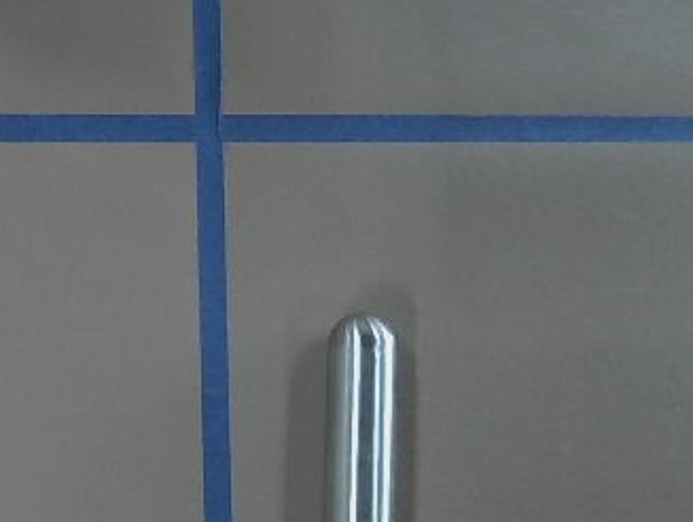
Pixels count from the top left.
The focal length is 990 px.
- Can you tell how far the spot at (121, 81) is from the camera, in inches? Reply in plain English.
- The spot at (121, 81) appears at a camera distance of 13.5 inches.
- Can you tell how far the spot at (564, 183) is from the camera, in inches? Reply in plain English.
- The spot at (564, 183) appears at a camera distance of 14.9 inches.
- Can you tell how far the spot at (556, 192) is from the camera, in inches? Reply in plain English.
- The spot at (556, 192) appears at a camera distance of 14.8 inches.
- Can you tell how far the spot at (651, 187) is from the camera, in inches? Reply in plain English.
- The spot at (651, 187) appears at a camera distance of 15.2 inches.
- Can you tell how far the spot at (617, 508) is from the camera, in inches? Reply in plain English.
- The spot at (617, 508) appears at a camera distance of 14.6 inches.
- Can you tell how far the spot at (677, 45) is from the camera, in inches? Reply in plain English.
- The spot at (677, 45) appears at a camera distance of 15.4 inches.
